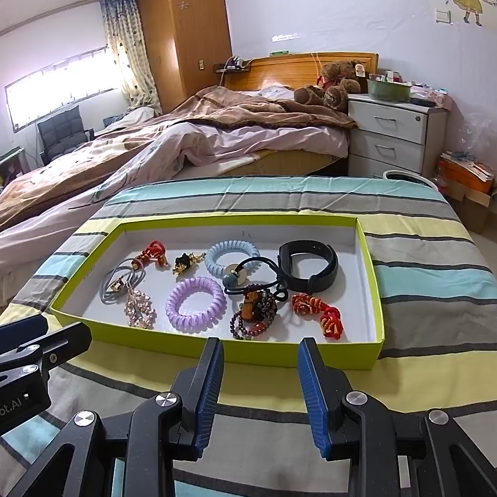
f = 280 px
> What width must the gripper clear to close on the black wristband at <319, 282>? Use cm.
5.0 centimetres
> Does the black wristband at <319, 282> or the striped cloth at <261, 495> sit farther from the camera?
the black wristband
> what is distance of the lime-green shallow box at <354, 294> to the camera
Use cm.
22.6 centimetres
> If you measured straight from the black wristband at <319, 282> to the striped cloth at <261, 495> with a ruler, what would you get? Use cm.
16.4 centimetres
